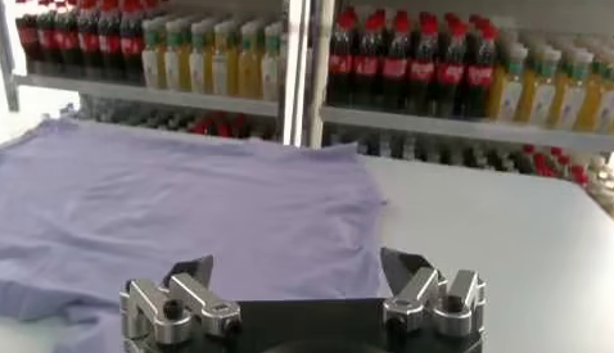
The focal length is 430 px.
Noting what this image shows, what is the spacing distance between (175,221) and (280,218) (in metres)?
0.093

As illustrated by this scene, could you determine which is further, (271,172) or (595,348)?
(271,172)

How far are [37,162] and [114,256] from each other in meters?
0.180

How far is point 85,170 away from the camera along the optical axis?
42.0cm

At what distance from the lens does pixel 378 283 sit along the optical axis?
1.096 ft

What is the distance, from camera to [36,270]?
303 mm

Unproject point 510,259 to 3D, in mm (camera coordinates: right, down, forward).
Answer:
(173, 71, 371)

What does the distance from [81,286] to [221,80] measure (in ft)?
1.937

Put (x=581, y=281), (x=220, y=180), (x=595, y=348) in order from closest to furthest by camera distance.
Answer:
1. (x=595, y=348)
2. (x=581, y=281)
3. (x=220, y=180)

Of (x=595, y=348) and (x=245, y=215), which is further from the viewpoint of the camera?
(x=245, y=215)

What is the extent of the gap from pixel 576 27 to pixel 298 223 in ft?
2.995

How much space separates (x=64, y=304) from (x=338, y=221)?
0.747 ft

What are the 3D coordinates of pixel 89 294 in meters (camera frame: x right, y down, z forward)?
(-0.151, 0.082, 0.288)

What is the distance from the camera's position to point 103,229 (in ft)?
1.137

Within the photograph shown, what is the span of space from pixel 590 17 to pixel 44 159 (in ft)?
3.607

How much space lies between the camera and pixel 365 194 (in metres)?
0.436

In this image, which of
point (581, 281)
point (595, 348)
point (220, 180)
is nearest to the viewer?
point (595, 348)

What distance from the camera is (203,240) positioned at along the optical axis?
351mm

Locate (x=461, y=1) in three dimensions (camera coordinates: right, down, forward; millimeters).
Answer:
(332, -376, 923)

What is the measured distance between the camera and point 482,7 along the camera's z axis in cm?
92.6

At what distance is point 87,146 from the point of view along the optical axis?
46.2 centimetres

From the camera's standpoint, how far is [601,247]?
0.401m
